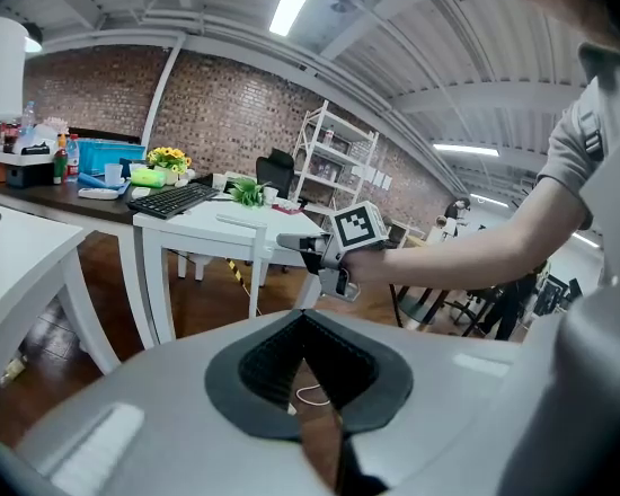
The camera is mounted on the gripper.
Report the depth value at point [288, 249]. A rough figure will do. 48 cm
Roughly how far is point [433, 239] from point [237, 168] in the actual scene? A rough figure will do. 275 cm
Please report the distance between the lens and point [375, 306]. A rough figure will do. 173 cm
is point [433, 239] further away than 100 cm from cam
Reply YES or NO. YES
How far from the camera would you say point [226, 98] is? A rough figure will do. 167 cm
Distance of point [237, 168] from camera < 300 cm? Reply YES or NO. YES
